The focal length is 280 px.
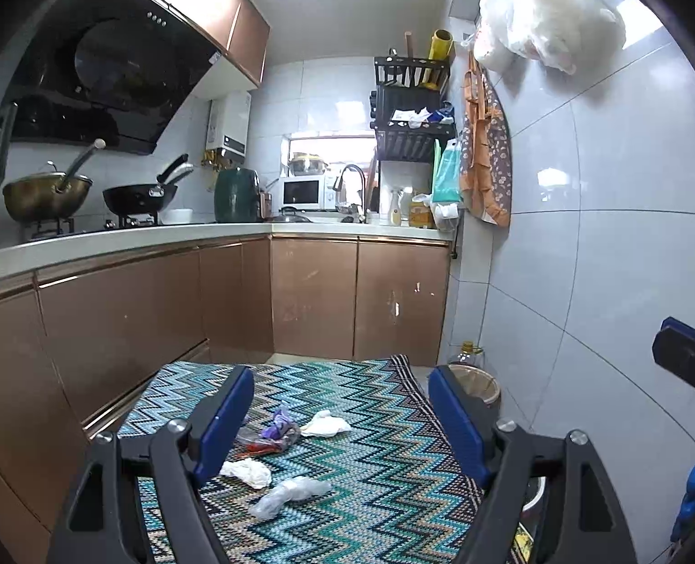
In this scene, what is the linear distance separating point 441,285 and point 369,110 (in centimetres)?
139.3

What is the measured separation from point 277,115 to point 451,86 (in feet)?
4.233

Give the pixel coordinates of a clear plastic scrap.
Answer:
(289, 489)

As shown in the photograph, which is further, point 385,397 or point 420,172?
point 420,172

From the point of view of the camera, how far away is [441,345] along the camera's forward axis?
4.429 ft

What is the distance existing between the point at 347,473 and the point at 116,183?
4.496 ft

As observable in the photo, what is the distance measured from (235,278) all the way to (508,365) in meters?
1.094

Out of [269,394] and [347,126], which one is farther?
[347,126]

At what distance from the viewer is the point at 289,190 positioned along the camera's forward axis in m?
1.864

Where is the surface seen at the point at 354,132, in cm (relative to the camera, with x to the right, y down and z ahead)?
(5.5, -108.2, 181.4)

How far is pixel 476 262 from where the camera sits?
1110 millimetres

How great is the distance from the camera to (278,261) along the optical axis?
4.634 feet

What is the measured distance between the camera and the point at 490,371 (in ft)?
3.251

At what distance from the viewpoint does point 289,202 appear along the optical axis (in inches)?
73.66

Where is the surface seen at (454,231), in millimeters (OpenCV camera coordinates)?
(476, -229, 1167)

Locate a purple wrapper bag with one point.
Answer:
[273, 430]

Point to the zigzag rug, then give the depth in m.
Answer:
(373, 501), 0.281 m

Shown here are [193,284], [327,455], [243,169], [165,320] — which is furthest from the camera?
[243,169]

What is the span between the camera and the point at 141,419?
14.39 inches

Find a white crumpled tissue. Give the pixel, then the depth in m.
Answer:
(325, 426), 0.418 m

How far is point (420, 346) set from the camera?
1406 mm
